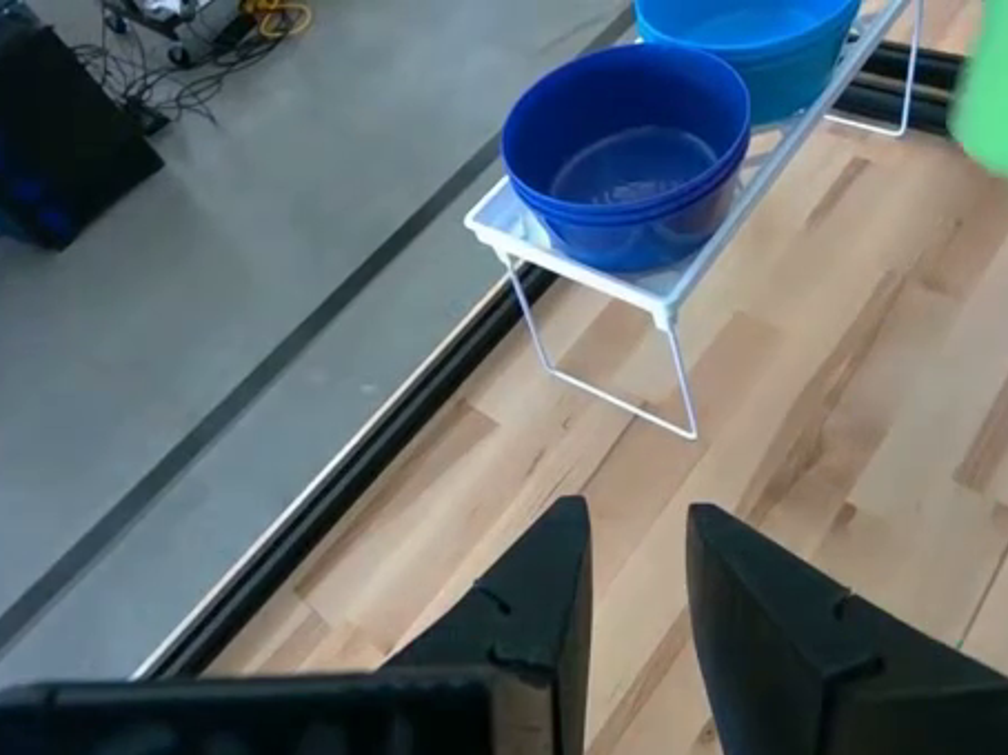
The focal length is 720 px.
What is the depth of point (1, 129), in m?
2.032
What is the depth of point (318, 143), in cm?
228.3
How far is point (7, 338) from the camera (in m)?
2.074
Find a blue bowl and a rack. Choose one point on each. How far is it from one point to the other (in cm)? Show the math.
Blue bowl: at (629, 125), depth ≈ 39.7 cm
Rack: at (500, 223), depth ≈ 39.6 cm
Difference across the image ≈ 9.0 cm
Depth difference = 39.7 - 39.6 = 0.1 cm
Straight-line distance = sqrt(difference across the image^2 + depth difference^2) = sqrt(9.0^2 + 0.1^2) = 9.0 cm
